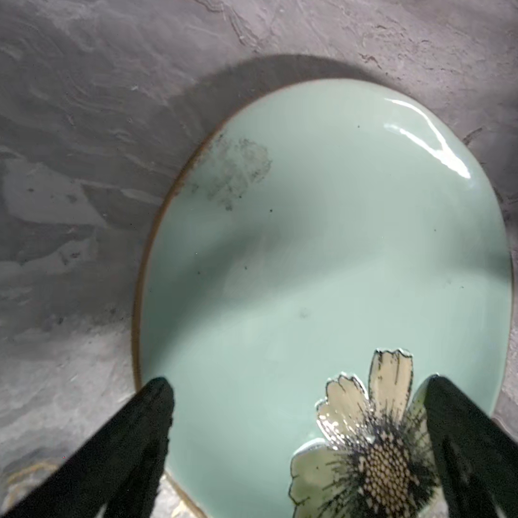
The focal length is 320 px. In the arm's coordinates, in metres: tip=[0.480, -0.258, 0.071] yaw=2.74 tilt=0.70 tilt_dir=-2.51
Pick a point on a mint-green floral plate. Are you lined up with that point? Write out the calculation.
Mint-green floral plate: at (329, 247)
Going straight down, the gripper lands at: (254, 356)
Offset right in the picture ≈ 0.036 m
Offset up in the picture ≈ 0.043 m
Picture right, in the arm's axes = (cos(yaw), sin(yaw)) = (cos(2.74), sin(2.74)) = (-0.920, 0.391)
Picture up, in the arm's axes = (-sin(yaw), cos(yaw)) = (-0.391, -0.920)
Move = offset right * picture right + offset up * picture up = 0.036 * (-0.920, 0.391) + 0.043 * (-0.391, -0.920) = (-0.050, -0.025) m
Target = tip + move = (0.480, -0.258) + (-0.050, -0.025) = (0.430, -0.283) m
Distance to move = sqrt((-0.050)^2 + (-0.025)^2) = 0.056 m
Lined up (within 0.02 m)? 0.056 >= 0.02, so no
